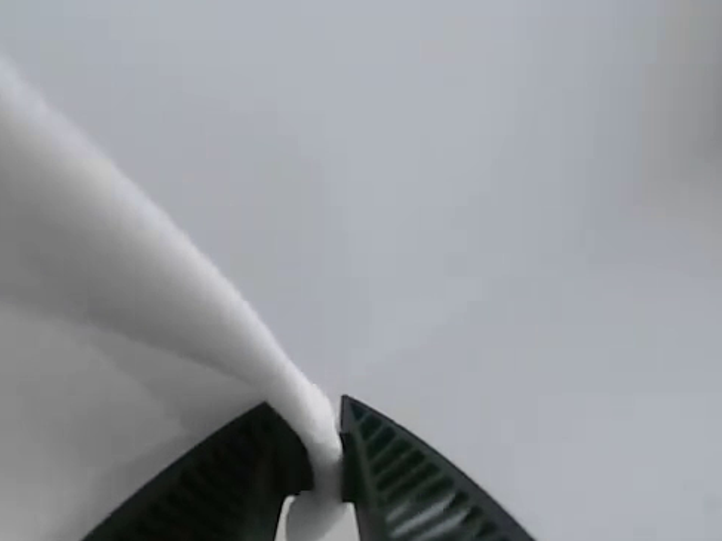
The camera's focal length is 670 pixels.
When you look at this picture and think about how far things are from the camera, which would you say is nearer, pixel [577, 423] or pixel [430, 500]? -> pixel [430, 500]
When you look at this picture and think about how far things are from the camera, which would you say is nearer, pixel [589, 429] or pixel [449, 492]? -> pixel [449, 492]
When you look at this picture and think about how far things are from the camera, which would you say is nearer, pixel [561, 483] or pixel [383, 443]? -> pixel [383, 443]
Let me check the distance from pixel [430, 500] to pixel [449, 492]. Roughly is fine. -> 3 mm
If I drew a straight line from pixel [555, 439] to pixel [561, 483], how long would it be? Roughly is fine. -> 24 mm
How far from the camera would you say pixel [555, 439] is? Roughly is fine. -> 355 mm
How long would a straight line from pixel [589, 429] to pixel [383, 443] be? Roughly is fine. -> 281 mm
